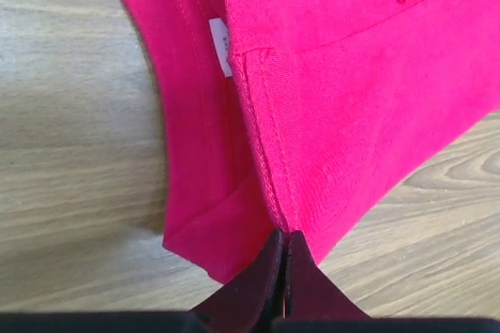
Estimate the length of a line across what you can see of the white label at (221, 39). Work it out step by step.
True size: about 2.4 cm
Edge pixels: (216, 19), (230, 76)
Size in pixels = sqrt((230 - 216)^2 + (76 - 19)^2) = 59 px
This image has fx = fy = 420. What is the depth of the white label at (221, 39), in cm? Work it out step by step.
Depth = focal length * true size / size in pixels = 420 * 2.4 / 59 = 17.1 cm
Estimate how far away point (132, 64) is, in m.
0.164
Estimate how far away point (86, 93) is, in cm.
15.6
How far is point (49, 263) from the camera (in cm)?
15.8
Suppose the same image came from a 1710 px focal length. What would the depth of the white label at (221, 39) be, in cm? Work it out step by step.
Depth = focal length * true size / size in pixels = 1710 * 2.4 / 59 = 69.6 cm
